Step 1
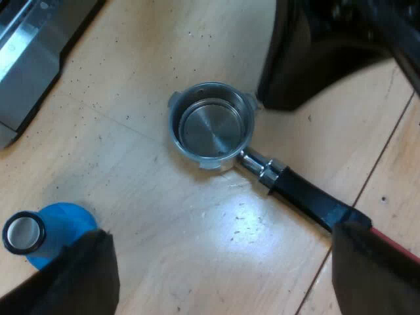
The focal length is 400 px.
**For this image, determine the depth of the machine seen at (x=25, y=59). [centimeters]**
26.7 cm

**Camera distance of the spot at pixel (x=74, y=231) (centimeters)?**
26.5 cm

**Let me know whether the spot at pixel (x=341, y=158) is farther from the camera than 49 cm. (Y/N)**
N

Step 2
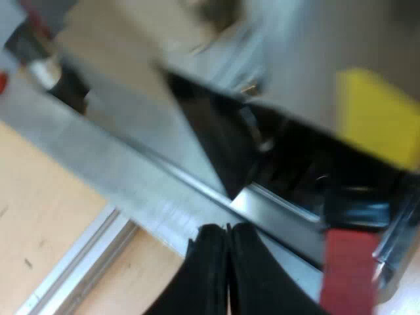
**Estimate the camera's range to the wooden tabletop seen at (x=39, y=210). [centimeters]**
40.1 cm

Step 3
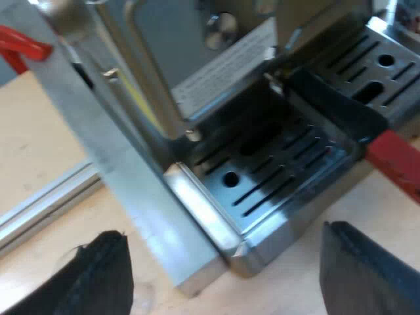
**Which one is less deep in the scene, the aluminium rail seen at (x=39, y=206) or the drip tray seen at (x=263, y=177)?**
The drip tray

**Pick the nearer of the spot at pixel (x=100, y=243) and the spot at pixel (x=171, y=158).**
The spot at pixel (x=100, y=243)

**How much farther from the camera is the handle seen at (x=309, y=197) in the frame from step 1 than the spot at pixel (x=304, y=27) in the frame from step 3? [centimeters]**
4.7 cm

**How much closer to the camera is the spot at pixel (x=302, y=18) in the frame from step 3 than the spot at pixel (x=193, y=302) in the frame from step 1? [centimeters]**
5.7 cm

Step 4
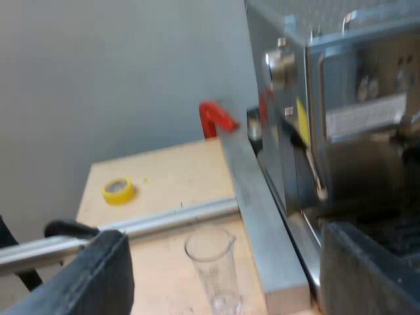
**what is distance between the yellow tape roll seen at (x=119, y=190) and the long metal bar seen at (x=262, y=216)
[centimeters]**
29.1 cm

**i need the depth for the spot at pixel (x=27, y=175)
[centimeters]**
92.2 cm

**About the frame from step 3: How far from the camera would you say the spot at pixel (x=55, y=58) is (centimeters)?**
55.7 cm

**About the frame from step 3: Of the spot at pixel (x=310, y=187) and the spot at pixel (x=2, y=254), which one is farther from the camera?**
The spot at pixel (x=2, y=254)

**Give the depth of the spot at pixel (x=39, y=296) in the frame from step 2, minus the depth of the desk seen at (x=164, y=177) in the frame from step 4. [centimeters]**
-41.5 cm

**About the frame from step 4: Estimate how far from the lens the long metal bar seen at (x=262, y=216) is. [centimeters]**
53.9 cm

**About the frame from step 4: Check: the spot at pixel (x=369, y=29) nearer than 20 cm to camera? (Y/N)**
N

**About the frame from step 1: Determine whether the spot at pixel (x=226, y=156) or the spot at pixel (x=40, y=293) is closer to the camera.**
The spot at pixel (x=40, y=293)

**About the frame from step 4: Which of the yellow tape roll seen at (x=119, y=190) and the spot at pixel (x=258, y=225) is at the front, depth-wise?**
The spot at pixel (x=258, y=225)

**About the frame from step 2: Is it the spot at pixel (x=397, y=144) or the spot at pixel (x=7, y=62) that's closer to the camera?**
The spot at pixel (x=397, y=144)

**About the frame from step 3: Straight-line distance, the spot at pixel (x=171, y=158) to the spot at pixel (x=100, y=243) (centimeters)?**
32.0 cm

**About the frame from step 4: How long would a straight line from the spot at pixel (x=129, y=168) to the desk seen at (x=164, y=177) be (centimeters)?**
9.3 cm

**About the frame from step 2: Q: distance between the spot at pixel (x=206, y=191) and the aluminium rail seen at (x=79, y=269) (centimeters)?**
12.8 cm

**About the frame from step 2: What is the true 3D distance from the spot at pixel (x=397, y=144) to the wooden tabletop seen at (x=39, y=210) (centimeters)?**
36.4 cm

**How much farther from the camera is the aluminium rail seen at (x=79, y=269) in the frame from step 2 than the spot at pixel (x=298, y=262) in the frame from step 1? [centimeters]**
5.1 cm

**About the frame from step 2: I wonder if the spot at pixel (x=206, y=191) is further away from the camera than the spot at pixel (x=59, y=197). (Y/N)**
N

